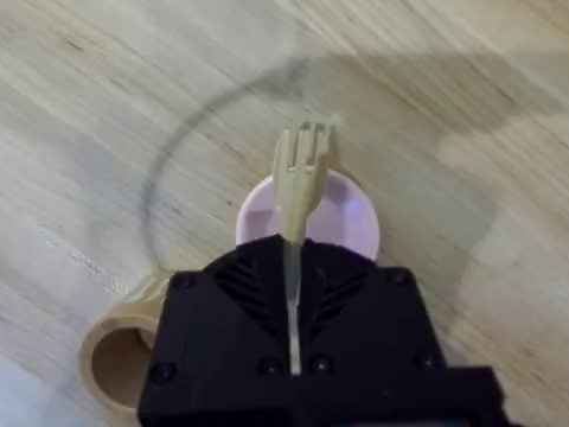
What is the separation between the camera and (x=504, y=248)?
0.796ft

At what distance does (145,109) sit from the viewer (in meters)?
0.24

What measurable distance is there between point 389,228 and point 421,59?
0.09 m

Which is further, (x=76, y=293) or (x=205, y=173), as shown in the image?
(x=76, y=293)

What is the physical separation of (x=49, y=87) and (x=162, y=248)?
4.37 inches

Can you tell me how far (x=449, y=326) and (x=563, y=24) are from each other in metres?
0.17

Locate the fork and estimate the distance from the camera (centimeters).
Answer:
[301, 178], 19.6 centimeters

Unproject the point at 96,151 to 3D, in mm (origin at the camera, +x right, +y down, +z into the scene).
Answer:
(-108, -36, 250)

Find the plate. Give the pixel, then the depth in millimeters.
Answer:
[345,216], 240 millimeters

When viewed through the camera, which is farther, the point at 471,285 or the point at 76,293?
the point at 76,293

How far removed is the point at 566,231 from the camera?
23.8cm

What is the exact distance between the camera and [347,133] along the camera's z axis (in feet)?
0.78

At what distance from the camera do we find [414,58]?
0.743ft

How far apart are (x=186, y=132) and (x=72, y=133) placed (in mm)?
66

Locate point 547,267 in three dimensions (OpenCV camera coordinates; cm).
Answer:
(14.8, 3.0, 24.3)

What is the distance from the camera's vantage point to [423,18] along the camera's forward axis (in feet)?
0.73

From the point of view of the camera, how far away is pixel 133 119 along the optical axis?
0.802 ft

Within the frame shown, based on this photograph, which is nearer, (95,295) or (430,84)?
(430,84)

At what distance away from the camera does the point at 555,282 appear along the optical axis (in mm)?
245
